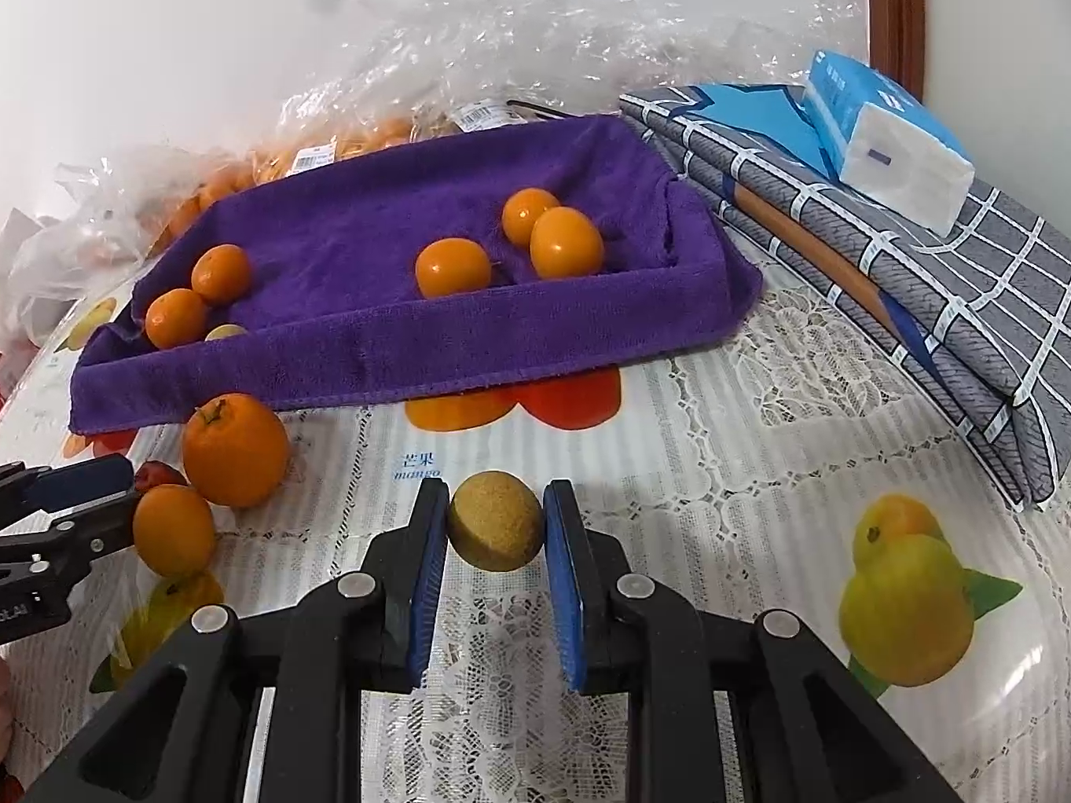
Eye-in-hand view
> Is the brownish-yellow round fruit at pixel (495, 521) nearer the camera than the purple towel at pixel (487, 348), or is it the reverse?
It looks like the brownish-yellow round fruit is nearer.
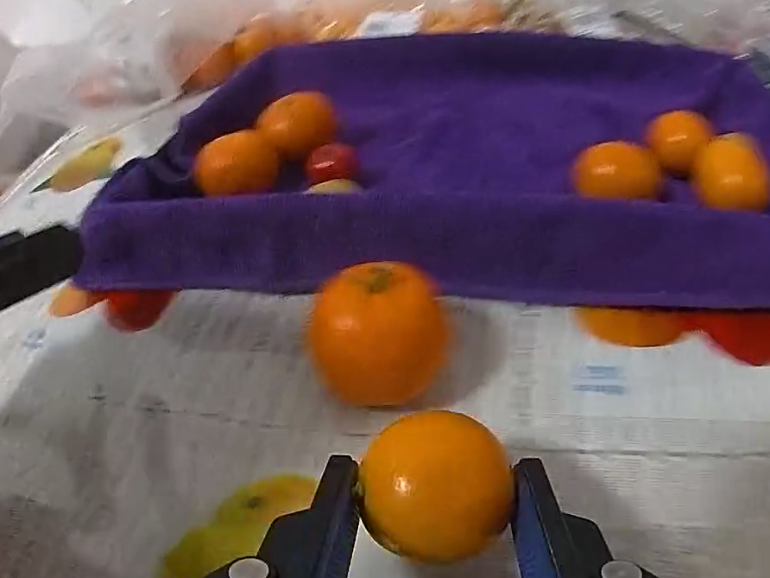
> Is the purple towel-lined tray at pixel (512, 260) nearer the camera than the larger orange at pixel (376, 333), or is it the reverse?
It looks like the larger orange is nearer.
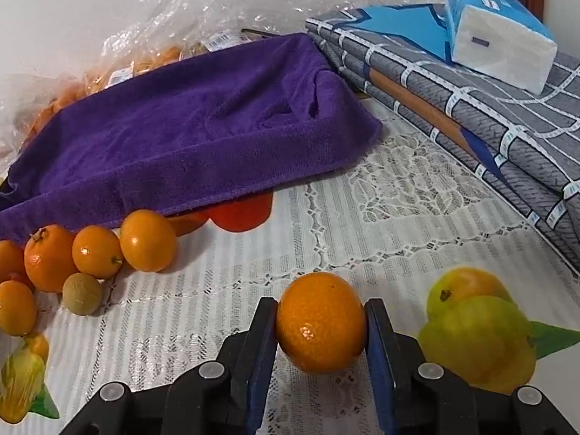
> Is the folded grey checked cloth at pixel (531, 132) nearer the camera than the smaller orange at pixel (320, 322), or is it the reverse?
It looks like the smaller orange is nearer.
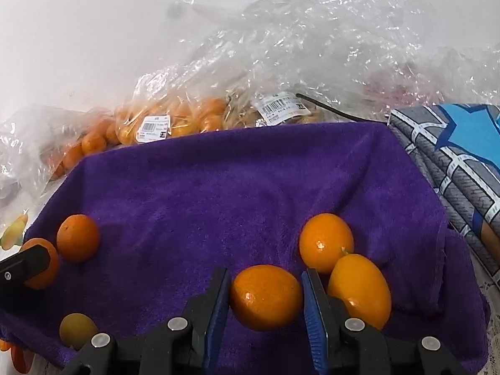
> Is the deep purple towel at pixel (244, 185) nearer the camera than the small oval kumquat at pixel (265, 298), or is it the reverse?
It looks like the small oval kumquat is nearer.
